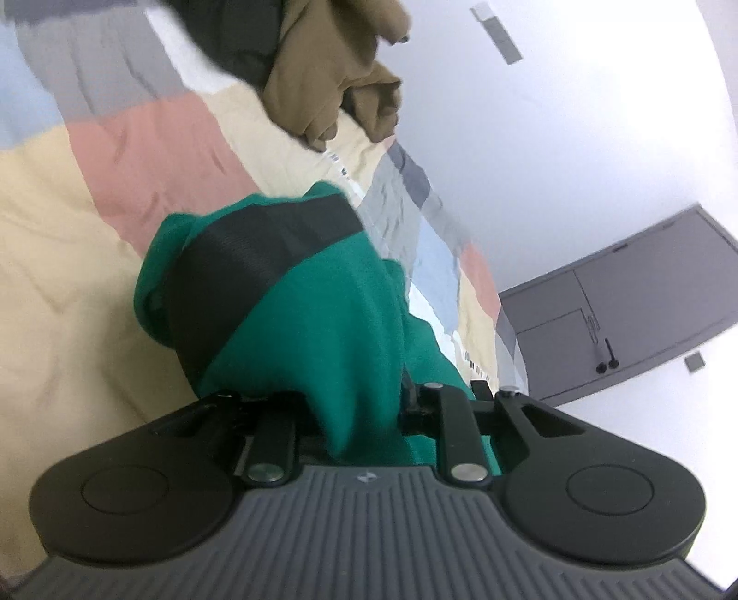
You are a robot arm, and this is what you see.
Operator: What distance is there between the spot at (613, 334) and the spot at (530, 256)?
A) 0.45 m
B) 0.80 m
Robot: B
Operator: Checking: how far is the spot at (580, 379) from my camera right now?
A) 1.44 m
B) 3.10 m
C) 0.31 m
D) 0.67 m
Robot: A
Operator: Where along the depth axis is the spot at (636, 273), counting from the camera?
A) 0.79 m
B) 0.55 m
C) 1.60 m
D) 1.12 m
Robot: C
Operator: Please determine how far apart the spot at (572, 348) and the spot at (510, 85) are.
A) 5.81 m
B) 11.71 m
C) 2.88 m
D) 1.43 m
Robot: D
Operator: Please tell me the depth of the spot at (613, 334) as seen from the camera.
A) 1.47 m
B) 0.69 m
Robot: A
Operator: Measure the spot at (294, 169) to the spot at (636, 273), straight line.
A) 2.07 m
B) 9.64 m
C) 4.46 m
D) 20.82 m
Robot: A
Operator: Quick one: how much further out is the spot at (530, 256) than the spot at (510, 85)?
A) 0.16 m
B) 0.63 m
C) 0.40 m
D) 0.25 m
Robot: B
